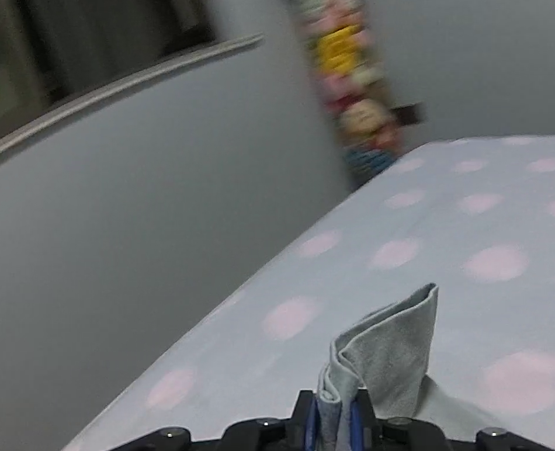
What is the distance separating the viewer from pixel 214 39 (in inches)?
64.21

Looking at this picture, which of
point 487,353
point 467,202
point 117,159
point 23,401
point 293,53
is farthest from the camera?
point 293,53

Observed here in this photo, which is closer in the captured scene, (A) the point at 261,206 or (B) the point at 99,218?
(B) the point at 99,218

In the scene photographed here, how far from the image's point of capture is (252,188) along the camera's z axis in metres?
1.666

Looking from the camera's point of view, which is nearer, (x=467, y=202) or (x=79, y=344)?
(x=467, y=202)

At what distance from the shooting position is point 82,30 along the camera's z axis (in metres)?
1.398

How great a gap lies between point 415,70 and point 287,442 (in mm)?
1851

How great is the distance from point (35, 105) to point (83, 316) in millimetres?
672

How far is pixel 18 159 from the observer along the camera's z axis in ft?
3.562

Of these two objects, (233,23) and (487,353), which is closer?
(487,353)

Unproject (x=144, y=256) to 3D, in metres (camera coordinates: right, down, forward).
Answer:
(-0.435, 0.090, 1.366)

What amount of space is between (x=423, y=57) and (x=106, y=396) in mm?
1729

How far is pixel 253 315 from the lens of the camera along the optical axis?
1.896ft

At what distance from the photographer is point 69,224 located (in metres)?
1.198

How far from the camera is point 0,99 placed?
1102 millimetres

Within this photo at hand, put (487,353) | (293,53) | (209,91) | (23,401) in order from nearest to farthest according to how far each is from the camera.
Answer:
(487,353) → (23,401) → (209,91) → (293,53)

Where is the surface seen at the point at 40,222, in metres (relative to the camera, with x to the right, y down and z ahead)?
(-0.693, -0.035, 1.136)

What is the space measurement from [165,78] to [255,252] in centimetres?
73.5

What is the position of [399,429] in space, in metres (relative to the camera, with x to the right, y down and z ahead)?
(0.028, 0.047, 0.090)

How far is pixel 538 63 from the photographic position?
1295mm

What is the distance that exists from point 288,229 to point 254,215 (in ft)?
0.619

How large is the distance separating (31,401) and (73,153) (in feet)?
2.438

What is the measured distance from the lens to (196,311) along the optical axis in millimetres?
1503
